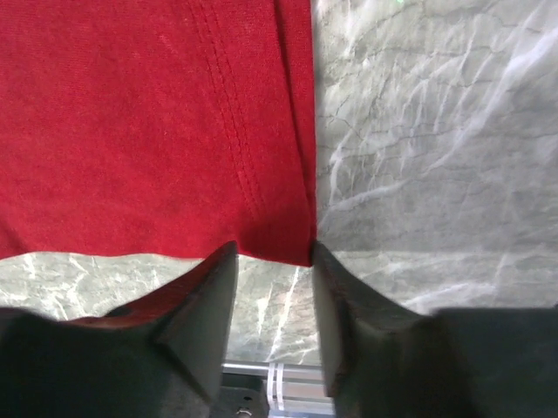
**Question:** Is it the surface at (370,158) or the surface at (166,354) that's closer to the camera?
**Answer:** surface at (166,354)

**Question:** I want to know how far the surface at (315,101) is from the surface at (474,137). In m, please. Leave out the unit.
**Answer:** 0.056

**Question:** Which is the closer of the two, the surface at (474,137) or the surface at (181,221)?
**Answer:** surface at (474,137)

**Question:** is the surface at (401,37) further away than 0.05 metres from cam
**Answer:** yes

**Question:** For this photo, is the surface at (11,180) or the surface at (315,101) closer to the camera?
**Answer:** surface at (315,101)

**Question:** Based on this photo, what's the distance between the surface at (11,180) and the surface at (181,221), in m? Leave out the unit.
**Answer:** 0.074

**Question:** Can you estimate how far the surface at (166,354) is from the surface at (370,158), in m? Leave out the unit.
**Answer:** 0.093

